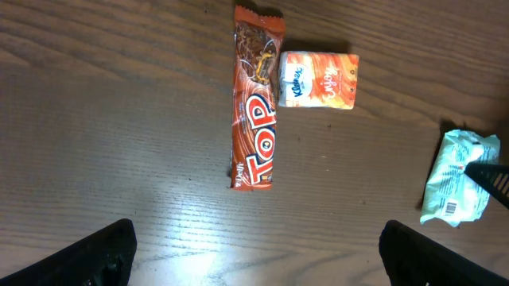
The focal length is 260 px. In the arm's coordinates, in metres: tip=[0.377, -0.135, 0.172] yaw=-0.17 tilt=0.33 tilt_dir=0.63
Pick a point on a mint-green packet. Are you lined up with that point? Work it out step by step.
Mint-green packet: pixel (456, 199)
Where the gripper would land: (214, 138)
Gap right in the image ~ 0.296 m
Gap up in the image ~ -0.081 m
Image right, in the arm's axes = (cos(yaw), sin(yaw)) = (cos(-0.17), sin(-0.17)) = (0.986, -0.169)
Image up, in the arm's axes = (-sin(yaw), cos(yaw)) = (0.169, 0.986)
Move = gap right * image right + gap up * image up = 0.296 * (0.986, -0.169) + (-0.081) * (0.169, 0.986) = (0.278, -0.130) m
Goal = tip + move = (0.377, -0.135) + (0.278, -0.130) = (0.655, -0.265) m
Distance to move = sqrt(0.278**2 + (-0.130)**2) = 0.307 m
Lined up (within 0.02 m)? 0.307 >= 0.02, so no
